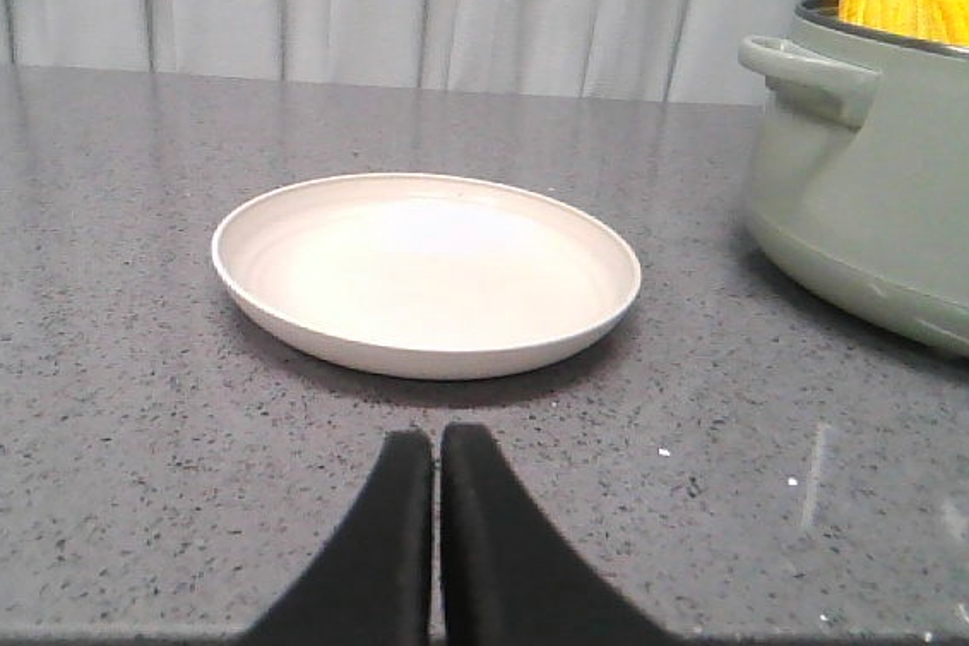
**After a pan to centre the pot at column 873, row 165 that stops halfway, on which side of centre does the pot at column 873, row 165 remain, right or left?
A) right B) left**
A

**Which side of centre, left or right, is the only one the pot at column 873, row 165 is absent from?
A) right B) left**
B

